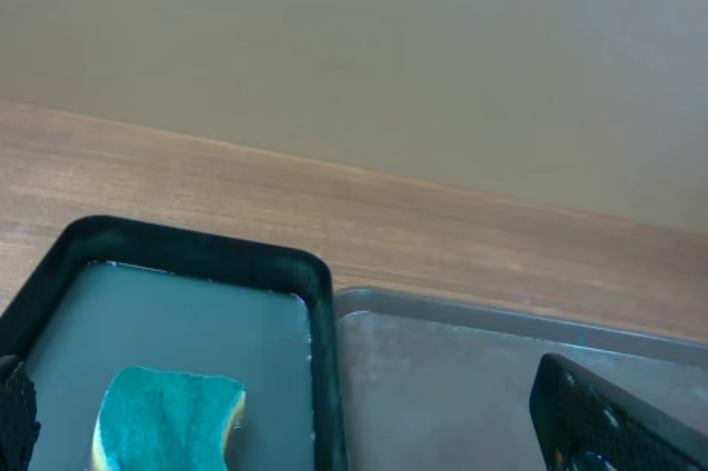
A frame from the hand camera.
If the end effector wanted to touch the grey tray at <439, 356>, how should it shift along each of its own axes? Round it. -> 0.11 m right, 0.18 m down and 0.20 m forward
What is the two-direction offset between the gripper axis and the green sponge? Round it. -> 0.05 m left and 0.12 m down
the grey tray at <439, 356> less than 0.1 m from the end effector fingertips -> no
